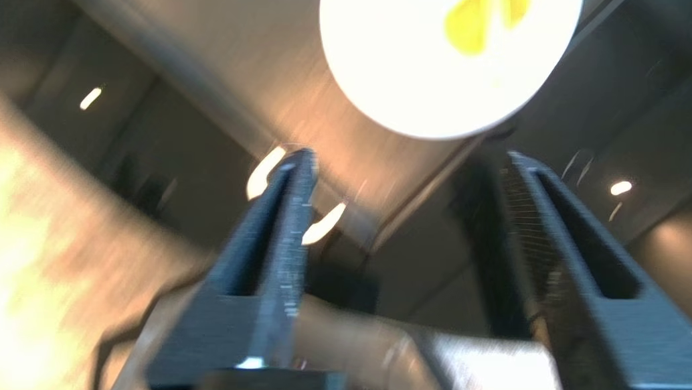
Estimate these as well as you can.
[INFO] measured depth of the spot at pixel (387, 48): 248 millimetres.
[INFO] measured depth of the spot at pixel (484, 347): 301 millimetres.
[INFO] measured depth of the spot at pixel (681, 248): 256 millimetres.
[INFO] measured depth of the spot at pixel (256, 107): 279 millimetres.
